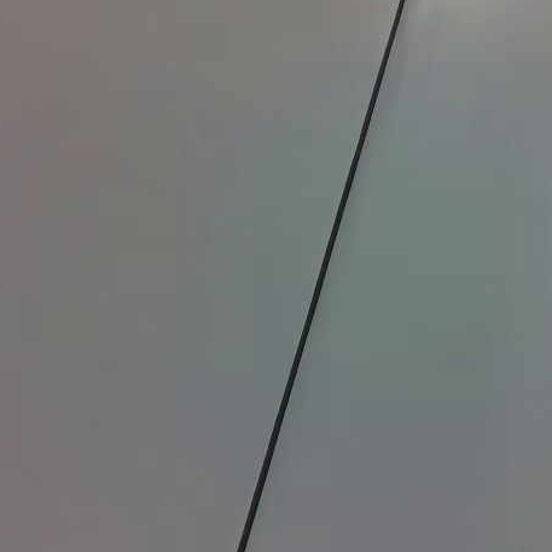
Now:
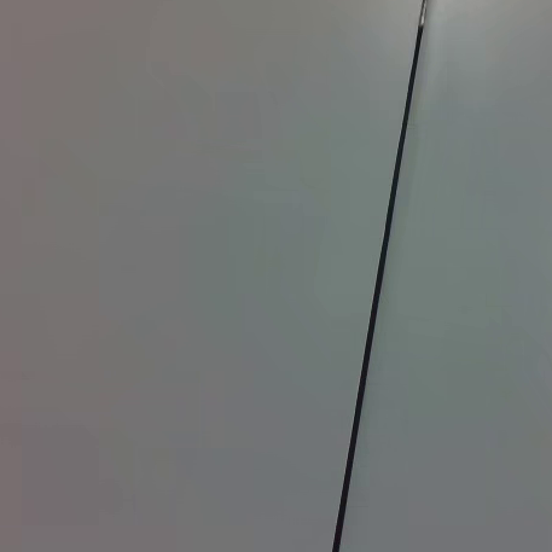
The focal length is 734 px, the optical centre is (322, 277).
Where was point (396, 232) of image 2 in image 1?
[367, 148]
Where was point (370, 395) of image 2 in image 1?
[322, 301]
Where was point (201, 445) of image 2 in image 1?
[150, 330]
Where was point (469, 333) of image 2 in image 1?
[425, 251]
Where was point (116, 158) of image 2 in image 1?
[91, 44]
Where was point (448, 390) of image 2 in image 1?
[398, 303]
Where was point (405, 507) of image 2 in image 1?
[342, 407]
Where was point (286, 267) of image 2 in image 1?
[253, 171]
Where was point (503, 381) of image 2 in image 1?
[451, 298]
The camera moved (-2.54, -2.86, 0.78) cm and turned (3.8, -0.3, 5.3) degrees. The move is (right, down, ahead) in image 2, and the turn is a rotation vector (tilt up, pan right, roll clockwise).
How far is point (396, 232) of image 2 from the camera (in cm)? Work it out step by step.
Match in image 1: (367, 148)
Lens distortion: small
Corrected for the turn = (367, 148) rotated by (-3.8, 0.3, -5.3) degrees = (361, 194)
Shift in y = 194 - 232 = -38 px
Pixels from centre = 194 - 277 = -83 px
Depth = (focal length · move down - pixels from centre · move ahead) / shift = (734 · (-2.86) - (-83) · 0.78) / (-38) = (-2099.24 - (-64.74)) / (-38) = -2034.5 / (-38) = 53.5 cm
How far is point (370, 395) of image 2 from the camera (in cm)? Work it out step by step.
Match in image 1: (322, 301)
Lens distortion: small
Corrected for the turn = (322, 301) rotated by (-3.8, 0.3, -5.3) degrees = (330, 350)
Shift in y = 350 - 395 = -45 px
Pixels from centre = 350 - 277 = 73 px
Depth = (focal length · move down - pixels from centre · move ahead) / shift = (734 · (-2.86) - 73 · 0.78) / (-45) = (-2099.24 - 56.94) / (-45) = -2156.18 / (-45) = 47.9 cm
